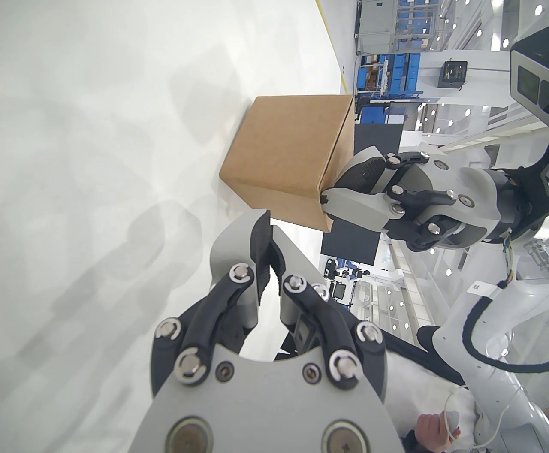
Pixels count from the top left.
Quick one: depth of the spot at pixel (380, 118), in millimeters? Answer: Maybe 6309 mm.
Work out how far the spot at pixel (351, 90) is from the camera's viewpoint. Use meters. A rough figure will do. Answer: It's about 5.18 m away.
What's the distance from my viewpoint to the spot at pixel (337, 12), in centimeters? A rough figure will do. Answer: 280 cm, roughly.
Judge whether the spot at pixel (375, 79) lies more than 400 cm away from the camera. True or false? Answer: true
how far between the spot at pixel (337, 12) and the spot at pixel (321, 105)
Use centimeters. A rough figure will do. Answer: 421 cm or so.
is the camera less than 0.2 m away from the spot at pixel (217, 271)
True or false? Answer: true
